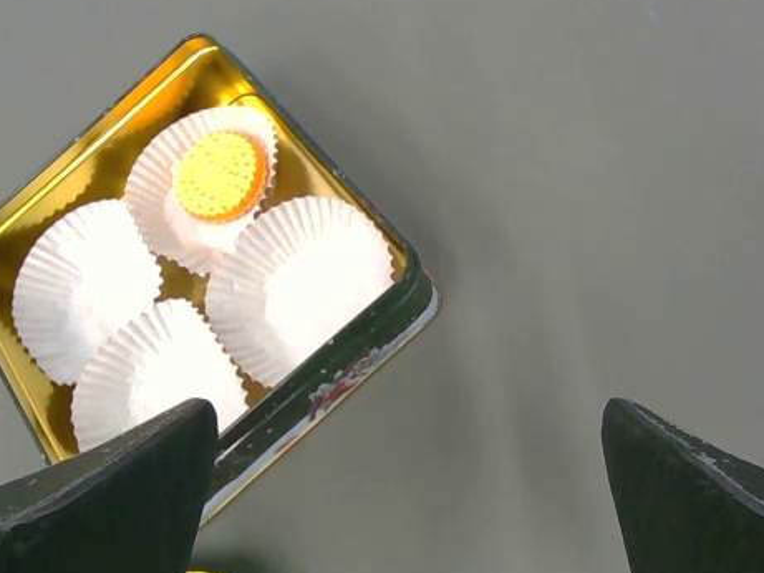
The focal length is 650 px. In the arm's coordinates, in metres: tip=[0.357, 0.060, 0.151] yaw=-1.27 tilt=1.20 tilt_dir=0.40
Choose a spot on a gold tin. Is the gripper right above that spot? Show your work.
Gold tin: at (201, 75)
Spot straight below the gripper: (494, 468)
Offset right in the image ≈ -0.133 m
Offset up in the image ≈ 0.191 m
Image right, in the arm's axes = (cos(yaw), sin(yaw)) = (cos(-1.27), sin(-1.27)) = (0.296, -0.955)
Image up, in the arm's axes = (-sin(yaw), cos(yaw)) = (0.955, 0.296)
Move = offset right · image right + offset up · image up = -0.133 · (0.296, -0.955) + 0.191 · (0.955, 0.296) = (0.143, 0.184) m
Goal = tip + move = (0.357, 0.060) + (0.143, 0.184) = (0.500, 0.244) m
Distance to move = √(0.143² + 0.184²) = 0.233 m
Lined up (within 0.02 m)? 0.233 ≥ 0.02, so no
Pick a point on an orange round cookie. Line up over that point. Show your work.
Orange round cookie: at (219, 178)
Spot straight below the gripper: (494, 468)
Offset right in the image ≈ -0.130 m
Offset up in the image ≈ 0.144 m
Image right, in the arm's axes = (cos(yaw), sin(yaw)) = (cos(-1.27), sin(-1.27)) = (0.296, -0.955)
Image up, in the arm's axes = (-sin(yaw), cos(yaw)) = (0.955, 0.296)
Move = offset right · image right + offset up · image up = -0.130 · (0.296, -0.955) + 0.144 · (0.955, 0.296) = (0.099, 0.167) m
Goal = tip + move = (0.357, 0.060) + (0.099, 0.167) = (0.456, 0.227) m
Distance to move = √(0.099² + 0.167²) = 0.194 m
Lined up before the move (within 0.02 m)? 0.194 ≥ 0.02, so no
